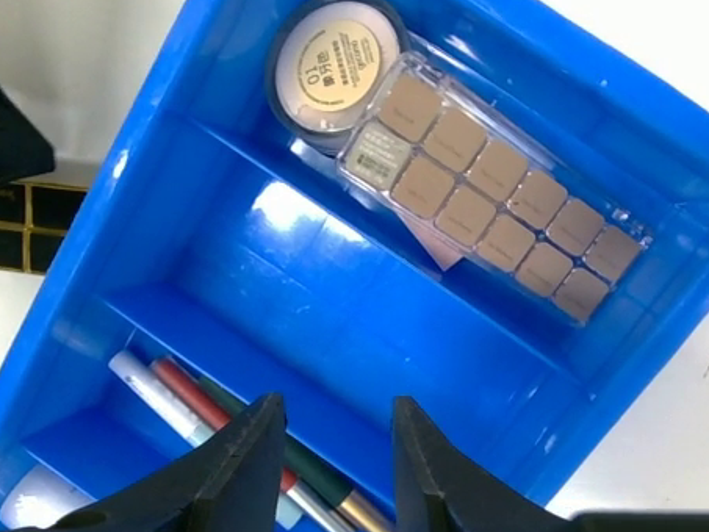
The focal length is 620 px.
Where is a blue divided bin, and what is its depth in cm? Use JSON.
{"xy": [218, 254], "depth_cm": 29.8}
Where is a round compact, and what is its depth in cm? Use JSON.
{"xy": [337, 47], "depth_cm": 24.1}
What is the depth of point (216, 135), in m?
0.233
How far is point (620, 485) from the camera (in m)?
0.291
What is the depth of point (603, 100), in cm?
19.4
